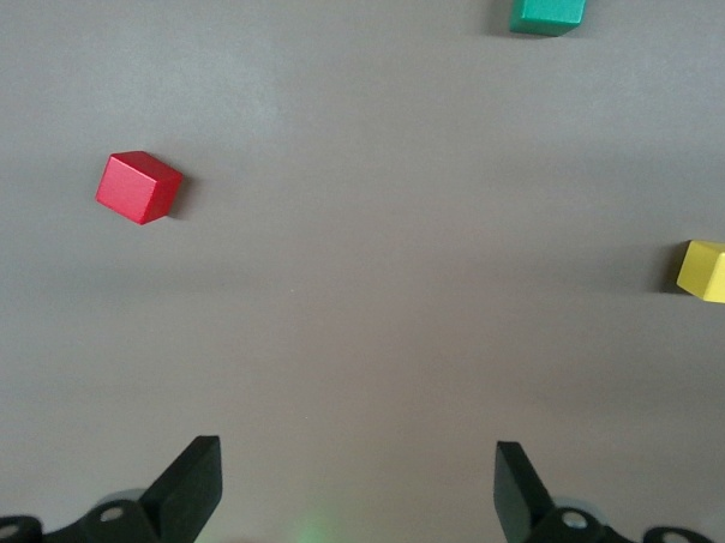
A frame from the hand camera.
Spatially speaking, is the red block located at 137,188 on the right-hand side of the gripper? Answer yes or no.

No.

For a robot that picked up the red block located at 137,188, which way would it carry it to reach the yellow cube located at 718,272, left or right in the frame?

Right.

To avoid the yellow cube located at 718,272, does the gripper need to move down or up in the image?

Down.

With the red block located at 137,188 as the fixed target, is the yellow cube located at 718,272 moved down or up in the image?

Up.

